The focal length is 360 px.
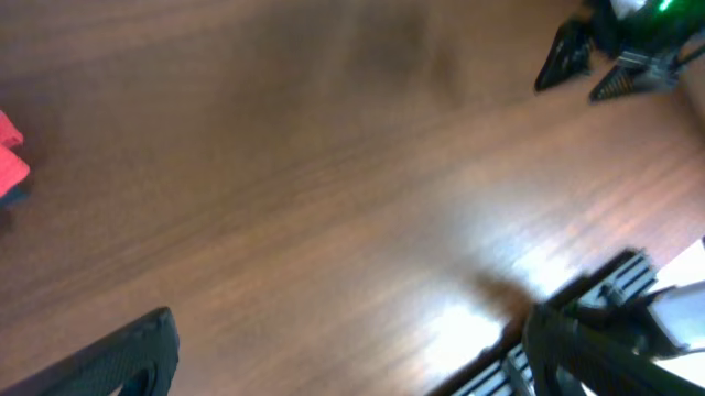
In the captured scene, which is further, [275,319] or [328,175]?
[328,175]

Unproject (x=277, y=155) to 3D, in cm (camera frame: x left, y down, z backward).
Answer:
(10.4, -5.8, -48.2)

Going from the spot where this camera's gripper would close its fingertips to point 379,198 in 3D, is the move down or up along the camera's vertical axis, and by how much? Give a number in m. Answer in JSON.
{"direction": "up", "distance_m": 0.034}

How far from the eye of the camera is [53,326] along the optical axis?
0.381m

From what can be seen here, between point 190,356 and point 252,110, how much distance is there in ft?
1.039

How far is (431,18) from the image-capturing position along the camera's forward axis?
59.5 cm

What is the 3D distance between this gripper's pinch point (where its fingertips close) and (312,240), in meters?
0.383

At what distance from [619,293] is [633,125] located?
0.336m

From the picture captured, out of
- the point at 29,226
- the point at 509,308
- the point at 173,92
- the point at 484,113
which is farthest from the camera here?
the point at 484,113

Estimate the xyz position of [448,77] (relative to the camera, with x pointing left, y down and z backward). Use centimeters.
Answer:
(-15.5, -19.8, -58.2)

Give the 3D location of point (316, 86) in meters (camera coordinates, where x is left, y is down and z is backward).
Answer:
(0.054, -0.163, -0.517)

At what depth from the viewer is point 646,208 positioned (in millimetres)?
649

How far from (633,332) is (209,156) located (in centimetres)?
56.4

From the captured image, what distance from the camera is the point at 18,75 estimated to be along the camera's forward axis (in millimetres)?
418

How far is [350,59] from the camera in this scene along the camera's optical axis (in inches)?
21.25

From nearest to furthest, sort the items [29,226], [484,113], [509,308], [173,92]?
[29,226] < [173,92] < [509,308] < [484,113]

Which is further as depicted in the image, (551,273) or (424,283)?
(551,273)

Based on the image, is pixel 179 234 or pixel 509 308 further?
pixel 509 308

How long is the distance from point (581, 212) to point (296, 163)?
48.4 cm

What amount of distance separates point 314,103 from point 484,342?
421 mm

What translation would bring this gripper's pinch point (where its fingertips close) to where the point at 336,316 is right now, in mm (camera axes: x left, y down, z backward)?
(22, 119, -369)

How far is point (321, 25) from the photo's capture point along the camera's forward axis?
0.537 m

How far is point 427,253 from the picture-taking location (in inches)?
20.25

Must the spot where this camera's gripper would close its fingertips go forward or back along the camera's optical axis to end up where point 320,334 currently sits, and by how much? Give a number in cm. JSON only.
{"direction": "forward", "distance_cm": 35.9}

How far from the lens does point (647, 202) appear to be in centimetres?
65.2

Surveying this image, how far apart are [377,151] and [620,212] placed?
18.22 inches

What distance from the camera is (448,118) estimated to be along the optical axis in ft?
1.861
